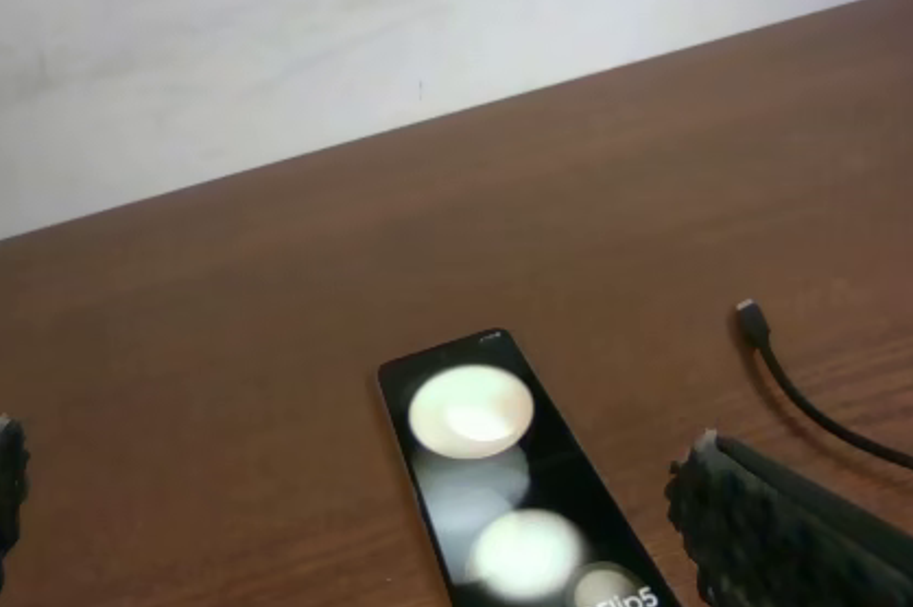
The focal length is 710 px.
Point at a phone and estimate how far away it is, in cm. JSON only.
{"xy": [536, 546], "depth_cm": 25.9}
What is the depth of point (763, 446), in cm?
27.9
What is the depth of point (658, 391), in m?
0.314
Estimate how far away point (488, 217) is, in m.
0.472
